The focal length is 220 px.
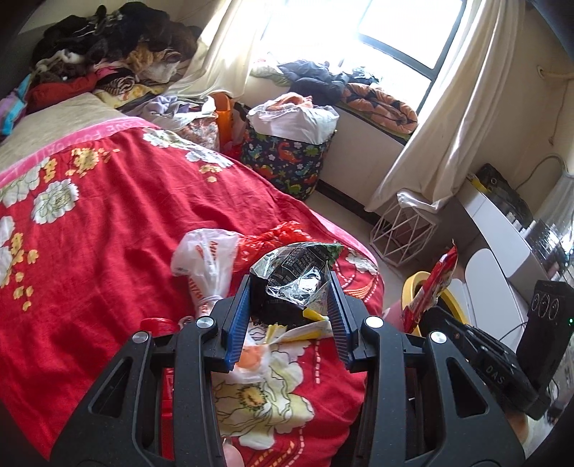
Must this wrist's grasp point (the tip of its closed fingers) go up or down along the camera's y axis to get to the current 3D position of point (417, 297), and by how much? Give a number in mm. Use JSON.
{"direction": "down", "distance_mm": 26}

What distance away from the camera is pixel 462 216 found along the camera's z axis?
46.03 inches

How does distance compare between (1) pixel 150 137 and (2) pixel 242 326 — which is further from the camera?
(1) pixel 150 137

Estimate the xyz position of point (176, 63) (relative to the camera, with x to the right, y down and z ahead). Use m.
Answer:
(-0.768, -1.147, 1.071)

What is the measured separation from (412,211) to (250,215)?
1.154 metres

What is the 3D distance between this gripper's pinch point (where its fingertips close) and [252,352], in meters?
0.080

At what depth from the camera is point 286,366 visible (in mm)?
201

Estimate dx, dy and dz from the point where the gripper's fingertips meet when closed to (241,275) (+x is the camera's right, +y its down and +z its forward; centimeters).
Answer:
(-5.3, 2.1, 12.7)

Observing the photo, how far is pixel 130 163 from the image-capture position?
0.347 metres

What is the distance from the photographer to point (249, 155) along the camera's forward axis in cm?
124.4

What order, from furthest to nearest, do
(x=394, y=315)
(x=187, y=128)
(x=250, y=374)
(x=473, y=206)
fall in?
1. (x=187, y=128)
2. (x=473, y=206)
3. (x=394, y=315)
4. (x=250, y=374)

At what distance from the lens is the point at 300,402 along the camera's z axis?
6.63 inches

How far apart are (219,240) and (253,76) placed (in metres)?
1.645

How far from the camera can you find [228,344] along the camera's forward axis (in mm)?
68

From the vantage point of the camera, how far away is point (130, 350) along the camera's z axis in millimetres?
52

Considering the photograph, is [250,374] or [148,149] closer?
[250,374]

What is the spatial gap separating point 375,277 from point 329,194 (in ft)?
4.229

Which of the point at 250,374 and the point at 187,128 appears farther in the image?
the point at 187,128

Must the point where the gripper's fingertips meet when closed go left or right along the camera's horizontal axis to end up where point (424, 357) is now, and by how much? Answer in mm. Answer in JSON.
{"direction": "right", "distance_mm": 50}

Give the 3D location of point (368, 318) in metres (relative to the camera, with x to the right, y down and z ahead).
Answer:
(0.032, 0.035, 0.076)

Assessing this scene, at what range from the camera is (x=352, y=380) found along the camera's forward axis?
212 millimetres

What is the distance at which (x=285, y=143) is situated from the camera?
1089 mm

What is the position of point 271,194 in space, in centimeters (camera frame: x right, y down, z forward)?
(-3.0, -6.7, 42.5)

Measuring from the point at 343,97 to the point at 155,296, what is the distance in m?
1.507

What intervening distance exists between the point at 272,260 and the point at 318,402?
0.172 meters

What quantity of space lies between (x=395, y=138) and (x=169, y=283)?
1.474m

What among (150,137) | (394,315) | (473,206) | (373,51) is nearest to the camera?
(394,315)
